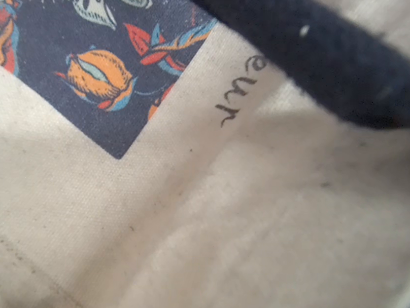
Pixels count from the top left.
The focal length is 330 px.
- Say which is nearer to the lens: the point at <194, 46> or the point at <36, 87>.
- the point at <36, 87>
- Which is nearest the camera out of the point at <108, 136> and the point at <9, 274>?
- the point at <9, 274>
- How far from the camera would you say the point at <81, 130> is?
- 4.9 inches
